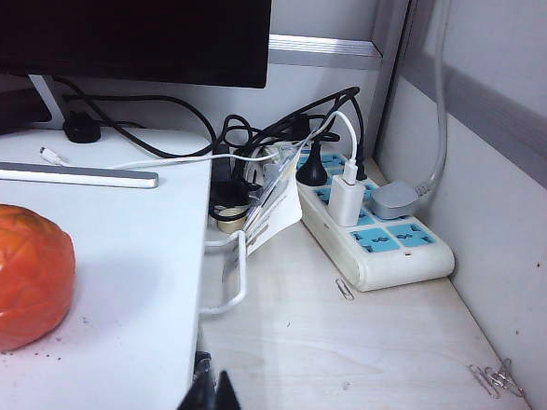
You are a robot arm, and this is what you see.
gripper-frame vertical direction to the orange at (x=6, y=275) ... down
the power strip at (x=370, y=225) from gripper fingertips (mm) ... 340
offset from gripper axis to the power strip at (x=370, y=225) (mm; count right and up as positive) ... [116, -143]
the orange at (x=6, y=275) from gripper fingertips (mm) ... 149
